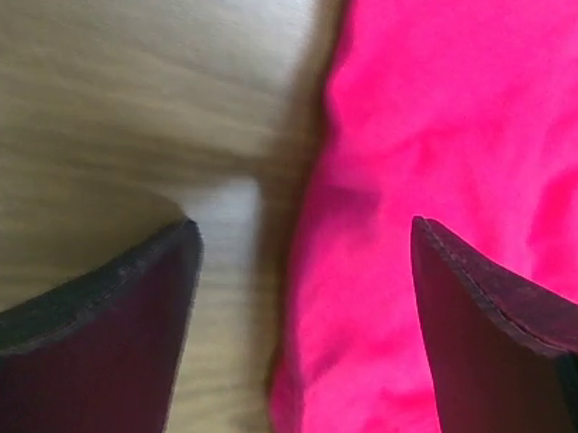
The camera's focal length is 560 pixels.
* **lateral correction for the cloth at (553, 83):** right by 86 millimetres
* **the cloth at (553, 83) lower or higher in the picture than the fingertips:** higher
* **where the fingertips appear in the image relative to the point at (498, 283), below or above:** above
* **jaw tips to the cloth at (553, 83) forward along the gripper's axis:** 63 millimetres
